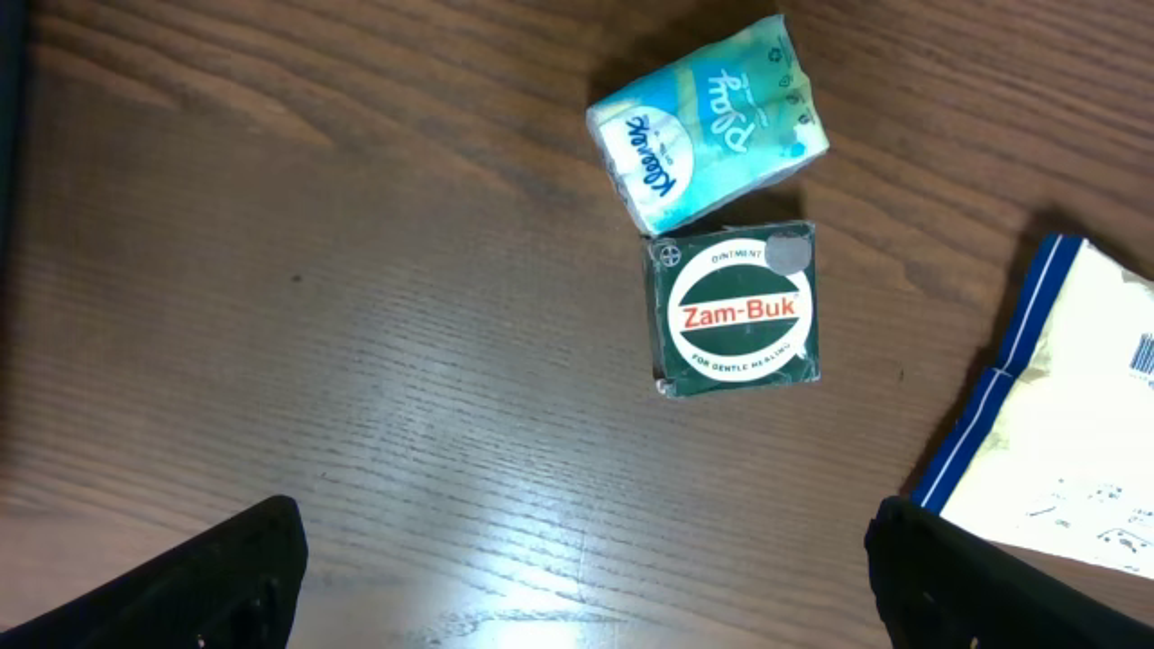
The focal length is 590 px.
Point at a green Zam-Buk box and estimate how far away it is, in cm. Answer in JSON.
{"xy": [731, 282], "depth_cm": 22.2}
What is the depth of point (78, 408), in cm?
24.6
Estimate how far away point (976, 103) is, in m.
0.235
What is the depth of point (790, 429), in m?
0.260
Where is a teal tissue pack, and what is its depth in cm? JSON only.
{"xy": [707, 128], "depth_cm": 20.2}
